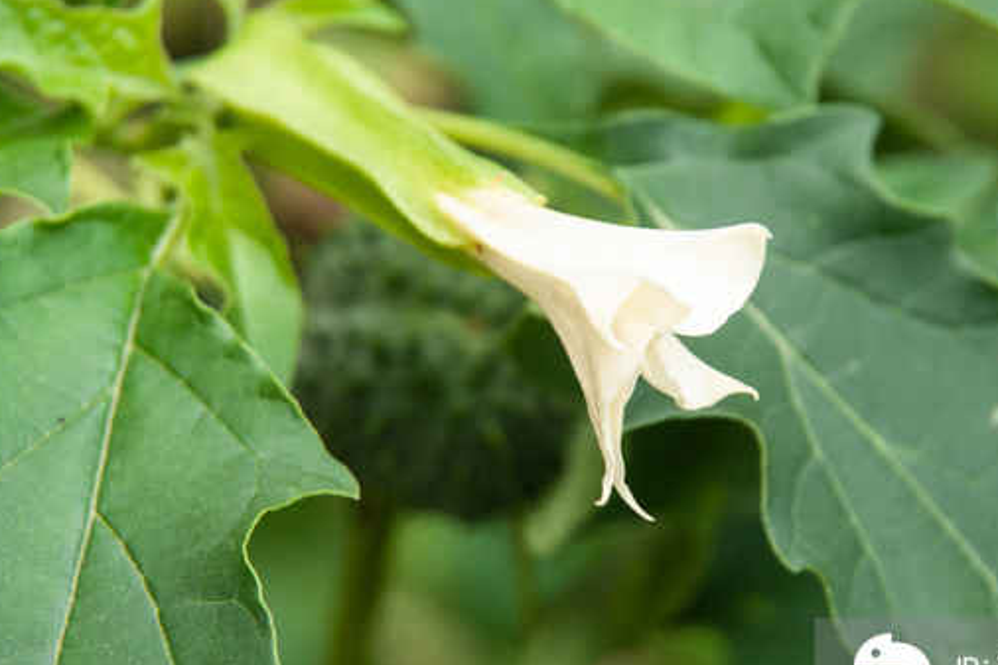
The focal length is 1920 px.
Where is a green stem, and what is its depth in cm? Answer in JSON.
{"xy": [525, 150], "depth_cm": 25.2}
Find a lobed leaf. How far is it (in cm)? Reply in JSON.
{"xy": [896, 407], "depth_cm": 23.2}
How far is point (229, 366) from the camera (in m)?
0.205
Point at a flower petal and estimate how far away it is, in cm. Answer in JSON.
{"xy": [687, 375], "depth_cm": 19.7}
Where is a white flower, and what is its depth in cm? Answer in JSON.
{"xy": [618, 298], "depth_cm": 19.0}
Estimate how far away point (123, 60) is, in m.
0.229
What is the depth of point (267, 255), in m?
0.226
